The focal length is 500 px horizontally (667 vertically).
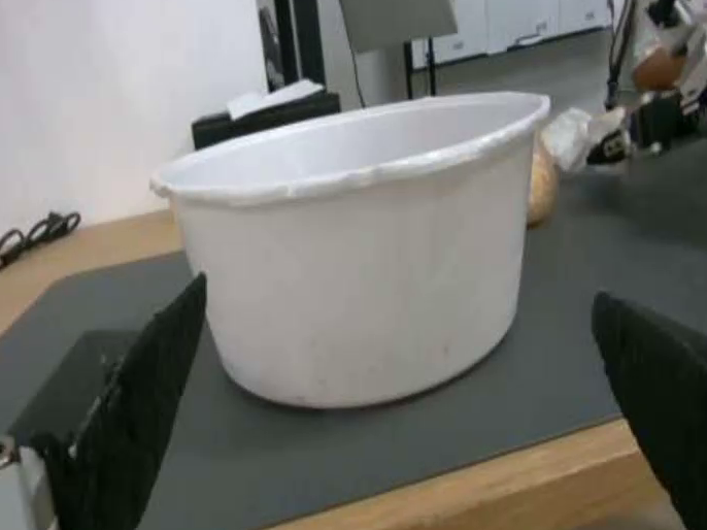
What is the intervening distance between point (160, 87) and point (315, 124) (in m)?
0.455

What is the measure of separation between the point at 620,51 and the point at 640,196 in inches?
74.27

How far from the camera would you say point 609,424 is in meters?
0.224

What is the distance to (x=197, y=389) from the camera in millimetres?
303

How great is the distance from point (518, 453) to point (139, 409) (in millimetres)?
174

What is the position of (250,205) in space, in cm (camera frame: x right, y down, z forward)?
(-4.4, -1.9, 21.9)

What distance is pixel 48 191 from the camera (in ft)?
2.528

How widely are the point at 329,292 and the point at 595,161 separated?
0.404m

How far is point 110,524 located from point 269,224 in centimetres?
14.5

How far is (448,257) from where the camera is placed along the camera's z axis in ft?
0.792

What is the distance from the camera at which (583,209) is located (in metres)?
0.468

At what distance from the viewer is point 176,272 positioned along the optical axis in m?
0.494

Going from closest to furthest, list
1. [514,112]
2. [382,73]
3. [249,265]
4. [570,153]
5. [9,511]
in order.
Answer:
[9,511] < [249,265] < [514,112] < [570,153] < [382,73]

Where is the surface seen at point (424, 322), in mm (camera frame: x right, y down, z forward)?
(36, 22, 252)

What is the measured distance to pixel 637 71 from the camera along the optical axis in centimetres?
189.7

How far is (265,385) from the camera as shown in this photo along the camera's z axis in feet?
0.862

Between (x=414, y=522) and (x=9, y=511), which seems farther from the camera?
(x=414, y=522)

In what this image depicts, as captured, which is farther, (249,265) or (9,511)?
(249,265)

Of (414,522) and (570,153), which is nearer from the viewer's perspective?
(414,522)

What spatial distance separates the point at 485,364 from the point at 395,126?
18.0 cm

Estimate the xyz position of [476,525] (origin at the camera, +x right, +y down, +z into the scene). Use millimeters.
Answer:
(51, 80, 199)

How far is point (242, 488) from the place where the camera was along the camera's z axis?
22.5 cm

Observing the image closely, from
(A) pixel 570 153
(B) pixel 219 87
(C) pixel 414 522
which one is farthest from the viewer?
(B) pixel 219 87
